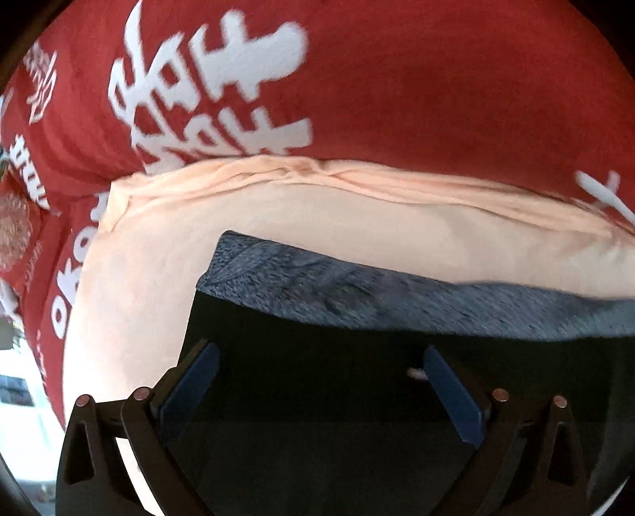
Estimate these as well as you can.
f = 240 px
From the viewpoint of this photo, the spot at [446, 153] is 12.6 centimetres away.
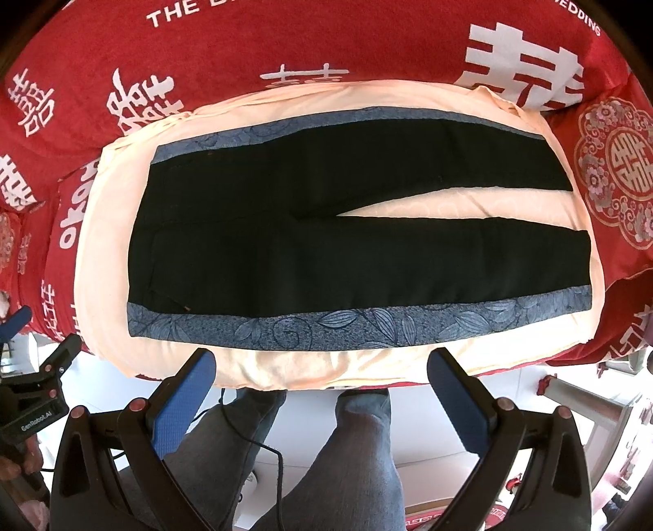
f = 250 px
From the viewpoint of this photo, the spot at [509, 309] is 27.6 centimetres away.
